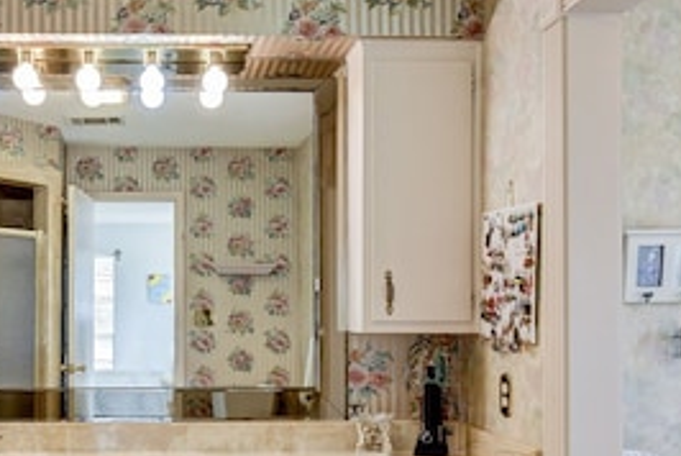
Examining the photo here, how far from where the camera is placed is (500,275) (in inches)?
110

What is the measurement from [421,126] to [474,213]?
319 millimetres

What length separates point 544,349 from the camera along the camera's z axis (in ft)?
8.36

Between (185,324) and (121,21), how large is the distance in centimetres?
100

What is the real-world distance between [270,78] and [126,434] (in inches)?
51.0

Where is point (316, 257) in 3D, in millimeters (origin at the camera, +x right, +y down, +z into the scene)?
(-90, 104, 3201)

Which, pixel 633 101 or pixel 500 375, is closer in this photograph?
pixel 500 375

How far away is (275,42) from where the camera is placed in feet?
9.85

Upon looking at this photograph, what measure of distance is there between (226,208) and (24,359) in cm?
85

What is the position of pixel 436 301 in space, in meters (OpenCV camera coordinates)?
(0.29, 0.23, 2.96)

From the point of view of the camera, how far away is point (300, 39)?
2.98m

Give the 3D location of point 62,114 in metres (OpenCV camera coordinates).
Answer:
(-0.94, -0.38, 3.10)

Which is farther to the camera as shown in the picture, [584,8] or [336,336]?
[336,336]

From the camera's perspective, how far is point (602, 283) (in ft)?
8.16

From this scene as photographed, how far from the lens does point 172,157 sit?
3.14 metres

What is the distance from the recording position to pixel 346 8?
3.00 meters

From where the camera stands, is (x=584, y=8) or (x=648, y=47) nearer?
(x=584, y=8)

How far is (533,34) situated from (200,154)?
1134 millimetres

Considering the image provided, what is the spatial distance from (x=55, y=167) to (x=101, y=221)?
24 centimetres

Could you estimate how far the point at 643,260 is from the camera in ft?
10.9

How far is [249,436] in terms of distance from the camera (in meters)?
3.08
